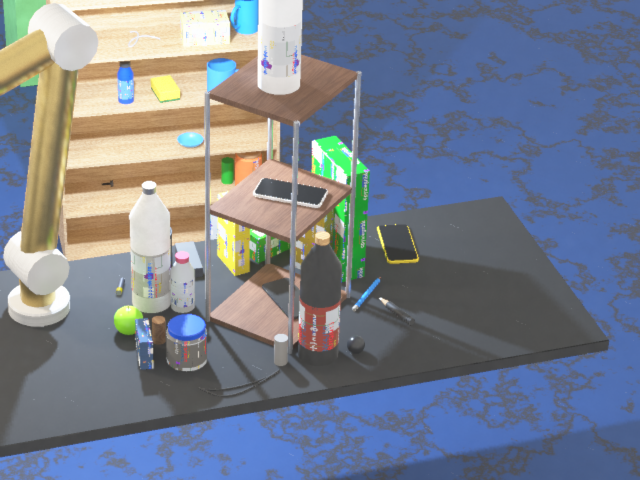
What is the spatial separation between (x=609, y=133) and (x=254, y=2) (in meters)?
1.538

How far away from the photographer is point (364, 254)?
169.33 inches

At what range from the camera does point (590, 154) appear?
6080mm

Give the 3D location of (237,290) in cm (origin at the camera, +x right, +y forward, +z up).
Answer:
(-18.8, 425.2, -11.5)

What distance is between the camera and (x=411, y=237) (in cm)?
446.7

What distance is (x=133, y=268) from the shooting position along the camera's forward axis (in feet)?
13.610

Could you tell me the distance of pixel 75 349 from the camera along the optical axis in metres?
4.071

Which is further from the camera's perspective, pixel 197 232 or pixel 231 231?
pixel 197 232

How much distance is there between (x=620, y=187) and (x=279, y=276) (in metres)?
1.937

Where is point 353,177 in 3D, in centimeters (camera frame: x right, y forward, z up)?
(7.3, 408.4, 13.7)

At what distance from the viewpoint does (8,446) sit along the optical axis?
3.798 meters

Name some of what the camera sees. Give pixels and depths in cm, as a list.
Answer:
- bottle (320, 304): 395.8 cm

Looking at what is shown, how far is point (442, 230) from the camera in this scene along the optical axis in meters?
4.511

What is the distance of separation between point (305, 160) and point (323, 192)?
6.350ft

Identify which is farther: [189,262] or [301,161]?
[301,161]

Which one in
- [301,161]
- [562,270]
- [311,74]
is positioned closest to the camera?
[311,74]

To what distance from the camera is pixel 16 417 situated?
3871 mm

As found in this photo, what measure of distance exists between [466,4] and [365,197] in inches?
113.90
